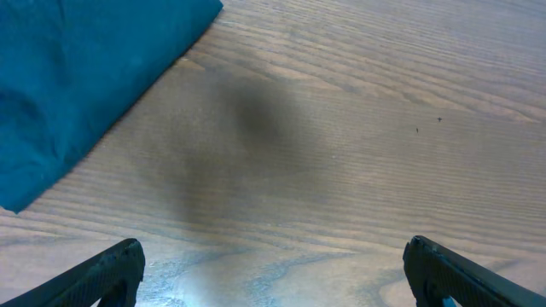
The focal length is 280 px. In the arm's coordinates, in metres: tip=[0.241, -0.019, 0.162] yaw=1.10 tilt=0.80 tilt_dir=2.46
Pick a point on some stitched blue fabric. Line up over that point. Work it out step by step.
Stitched blue fabric: pixel (88, 49)
Going straight down, the gripper lands at: (235, 247)
Error right in the picture ≈ -0.142 m
Error up in the picture ≈ 0.166 m
Picture right, in the arm's axes = (cos(yaw), sin(yaw)) = (cos(1.10), sin(1.10)) = (0.454, 0.891)
Picture up, in the arm's axes = (-sin(yaw), cos(yaw)) = (-0.891, 0.454)
Move = error right × picture right + error up × picture up = -0.142 × (0.454, 0.891) + 0.166 × (-0.891, 0.454) = (-0.212, -0.051) m
New position = tip + move = (0.241, -0.019) + (-0.212, -0.051) = (0.029, -0.070) m
Length of the move = √((-0.212)² + (-0.051)²) = 0.218 m
Lined up to begin with (within 0.02 m)? 0.218 ≥ 0.02, so no
